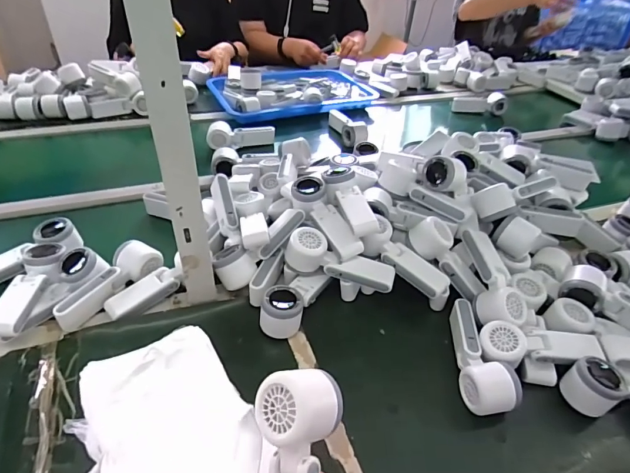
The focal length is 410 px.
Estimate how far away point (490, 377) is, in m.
0.527
